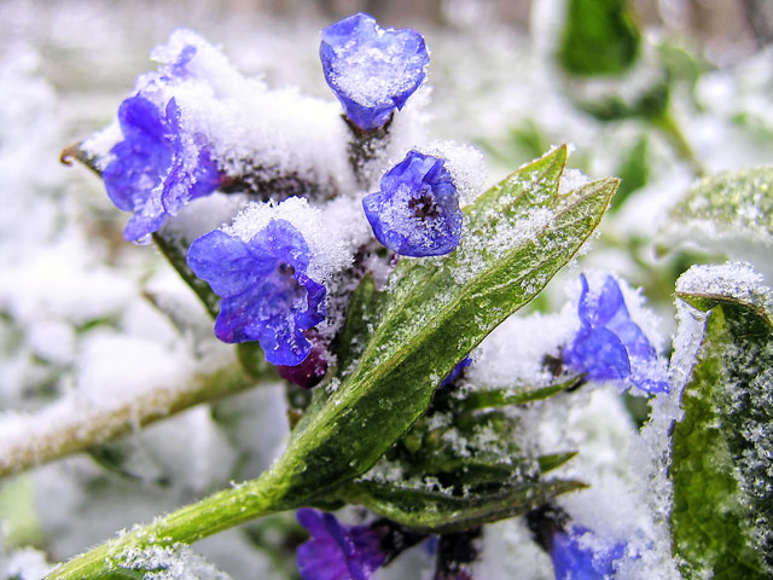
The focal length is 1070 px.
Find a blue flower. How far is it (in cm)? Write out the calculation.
Pixel: (156, 166)
Opposite edges: (153, 231), (156, 106)
Apparent size = sqrt((156 - 153)**2 + (231 - 106)**2) = 125 px
Real size ~ 1.4 cm
Distance from the camera = focal length * real size / apparent size = 1070 * 1.4 / 125 = 12.0 cm
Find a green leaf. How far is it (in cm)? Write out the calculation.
Pixel: (442, 319)
Opposite edges: (288, 498), (609, 179)
Apparent size = sqrt((609 - 288)**2 + (498 - 179)**2) = 453 px
Real size ~ 4.5 cm
Distance from the camera = focal length * real size / apparent size = 1070 * 4.5 / 453 = 10.6 cm
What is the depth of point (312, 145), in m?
0.125
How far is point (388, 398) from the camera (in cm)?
10.6
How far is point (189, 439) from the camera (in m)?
0.166
